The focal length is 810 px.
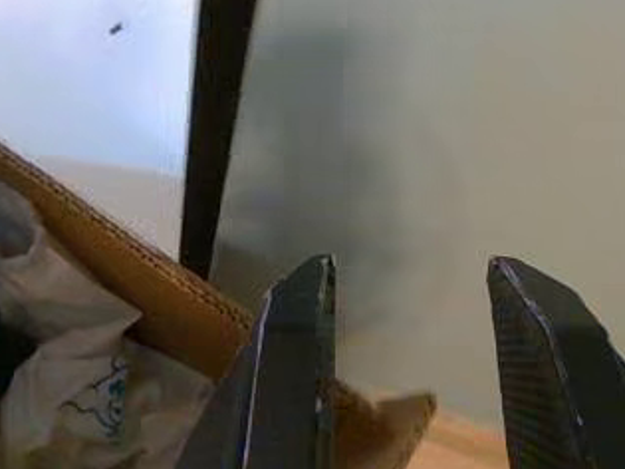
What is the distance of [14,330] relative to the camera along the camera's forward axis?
21.38 inches

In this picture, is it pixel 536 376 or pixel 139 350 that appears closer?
pixel 536 376

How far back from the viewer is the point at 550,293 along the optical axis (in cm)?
9.7

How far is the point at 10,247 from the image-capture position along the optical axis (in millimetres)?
500

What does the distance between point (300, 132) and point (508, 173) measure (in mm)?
96

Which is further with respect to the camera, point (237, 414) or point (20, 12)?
point (20, 12)

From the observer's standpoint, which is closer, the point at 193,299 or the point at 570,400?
the point at 570,400

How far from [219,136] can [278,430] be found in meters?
0.325

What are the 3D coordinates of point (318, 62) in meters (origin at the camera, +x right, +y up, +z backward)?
(0.002, 0.068, -0.317)

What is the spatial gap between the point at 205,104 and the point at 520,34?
155mm

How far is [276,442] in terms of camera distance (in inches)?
2.94

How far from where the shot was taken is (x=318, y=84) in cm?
33.0

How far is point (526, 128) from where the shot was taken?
31.8cm

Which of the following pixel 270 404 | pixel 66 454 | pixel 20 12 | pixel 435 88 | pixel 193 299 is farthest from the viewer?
pixel 20 12

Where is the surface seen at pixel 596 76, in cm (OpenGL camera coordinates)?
(10.1, 5.6, -28.0)

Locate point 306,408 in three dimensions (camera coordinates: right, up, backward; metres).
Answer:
(-0.001, -0.016, -0.078)

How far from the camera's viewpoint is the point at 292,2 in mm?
288

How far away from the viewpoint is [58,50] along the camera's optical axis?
85.0 centimetres

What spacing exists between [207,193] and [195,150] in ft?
0.148

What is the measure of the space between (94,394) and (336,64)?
326mm

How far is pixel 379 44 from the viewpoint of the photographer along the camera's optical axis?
29.7 cm

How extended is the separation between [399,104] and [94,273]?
25.7 centimetres

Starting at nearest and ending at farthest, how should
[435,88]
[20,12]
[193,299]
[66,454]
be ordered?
[435,88]
[193,299]
[66,454]
[20,12]
